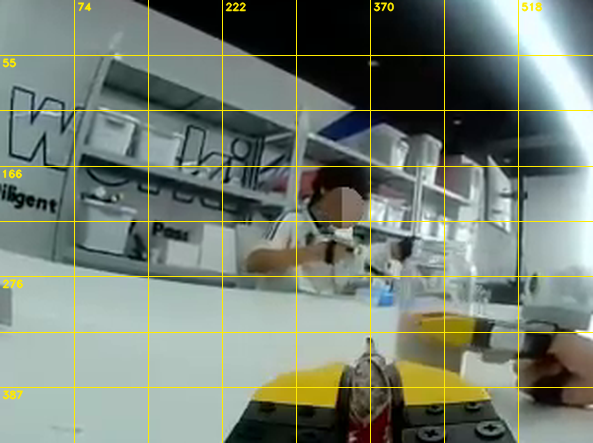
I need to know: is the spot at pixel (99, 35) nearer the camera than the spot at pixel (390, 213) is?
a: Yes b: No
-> a: Yes
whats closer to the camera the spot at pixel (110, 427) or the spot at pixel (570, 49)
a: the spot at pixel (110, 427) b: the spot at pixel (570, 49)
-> a: the spot at pixel (110, 427)
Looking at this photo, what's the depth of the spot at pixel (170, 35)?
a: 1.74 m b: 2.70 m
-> b: 2.70 m
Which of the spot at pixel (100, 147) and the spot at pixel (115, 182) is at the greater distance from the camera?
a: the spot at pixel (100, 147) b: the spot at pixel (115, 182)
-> b: the spot at pixel (115, 182)
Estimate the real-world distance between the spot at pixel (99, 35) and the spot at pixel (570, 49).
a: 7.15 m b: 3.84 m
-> b: 3.84 m
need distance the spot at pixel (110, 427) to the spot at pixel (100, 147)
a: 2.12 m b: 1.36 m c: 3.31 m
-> a: 2.12 m
